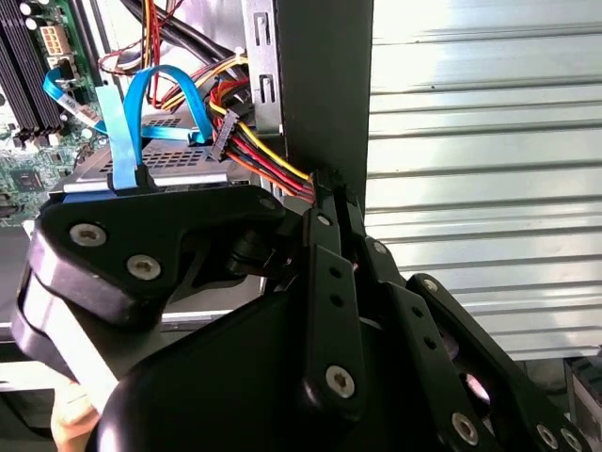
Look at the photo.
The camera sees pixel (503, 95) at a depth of 330 mm.
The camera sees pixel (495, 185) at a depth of 378 mm.
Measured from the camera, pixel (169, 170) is 210 mm away.
